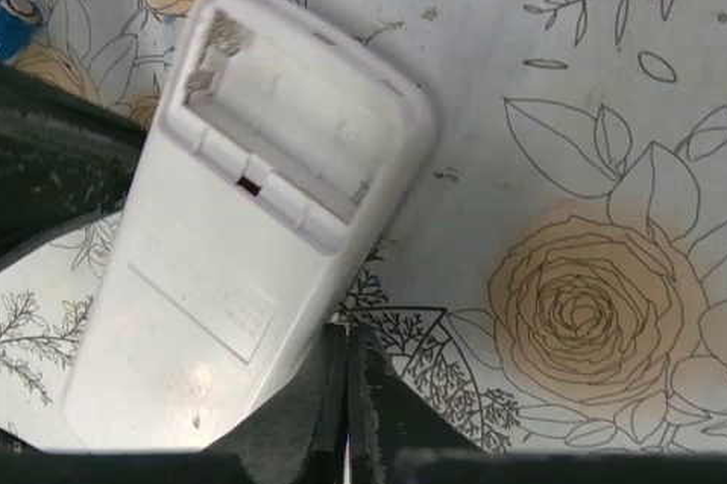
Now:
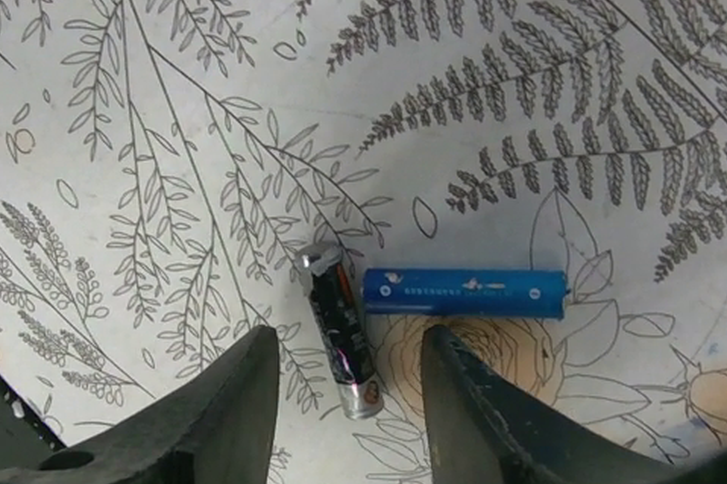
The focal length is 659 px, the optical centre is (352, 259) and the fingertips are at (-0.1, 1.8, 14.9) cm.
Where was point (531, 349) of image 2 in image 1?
[57, 66]
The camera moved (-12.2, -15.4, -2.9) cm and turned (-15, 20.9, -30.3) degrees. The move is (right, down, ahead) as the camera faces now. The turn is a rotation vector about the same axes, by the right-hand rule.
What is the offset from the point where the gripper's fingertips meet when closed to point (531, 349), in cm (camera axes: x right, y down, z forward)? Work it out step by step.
Same point in image 1: (57, 66)
Lens distortion: small
Without the rotation = (57, 66) rotated by (15, -20.9, 30.3) degrees = (-106, -493)
Shift in y = -493 - 349 = -842 px
Pixels from centre = -493 - 259 = -752 px
Depth = (focal length · move down - pixels from centre · move ahead) / shift = (659 · (-15.4) - (-752) · (-2.9)) / (-842) = (-10148.6 - 2180.8) / (-842) = -12329.4 / (-842) = 14.6 cm
Right of the camera = (x - centre x) · depth / focal length = (531 - 352) · 14.6 / 659 = 4.0 cm
Down from the camera = (y - centre y) · depth / focal length = (349 - 259) · 14.6 / 659 = 2.0 cm
Offset = (right, down, depth) - fingertips = (4.0, 2.0, 14.6) - (-0.1, 1.8, 14.9) = (4.1, 0.2, -0.3) cm
Between the fingers? maybe
